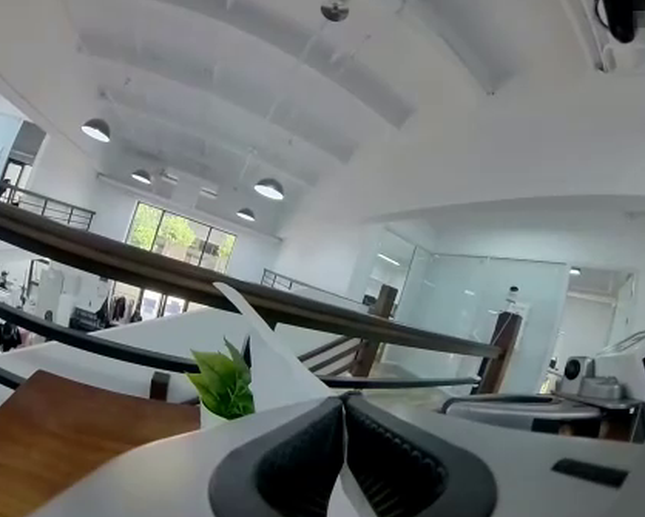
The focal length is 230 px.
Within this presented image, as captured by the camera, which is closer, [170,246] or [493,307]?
[493,307]

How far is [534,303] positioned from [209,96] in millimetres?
5938

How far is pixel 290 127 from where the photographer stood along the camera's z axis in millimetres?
3851

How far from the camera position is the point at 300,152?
4383mm

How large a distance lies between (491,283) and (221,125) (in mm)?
5494

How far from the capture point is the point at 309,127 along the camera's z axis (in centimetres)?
377.8

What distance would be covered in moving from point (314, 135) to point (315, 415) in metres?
4.45

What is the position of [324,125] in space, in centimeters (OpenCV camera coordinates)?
(1.3, -220.2, 365.8)

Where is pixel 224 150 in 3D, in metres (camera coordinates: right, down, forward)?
(-2.061, -2.293, 4.620)

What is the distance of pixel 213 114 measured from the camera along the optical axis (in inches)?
149.07

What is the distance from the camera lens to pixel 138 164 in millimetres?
4723

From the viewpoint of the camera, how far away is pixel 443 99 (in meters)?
2.49

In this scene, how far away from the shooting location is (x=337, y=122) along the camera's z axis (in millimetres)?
3533

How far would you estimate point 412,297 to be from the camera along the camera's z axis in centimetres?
425.0

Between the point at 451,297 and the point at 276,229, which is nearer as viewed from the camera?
the point at 451,297

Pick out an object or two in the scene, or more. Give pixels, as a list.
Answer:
- sheet (255, 351)

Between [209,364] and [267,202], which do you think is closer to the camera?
[209,364]

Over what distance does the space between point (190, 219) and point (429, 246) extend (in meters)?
5.59
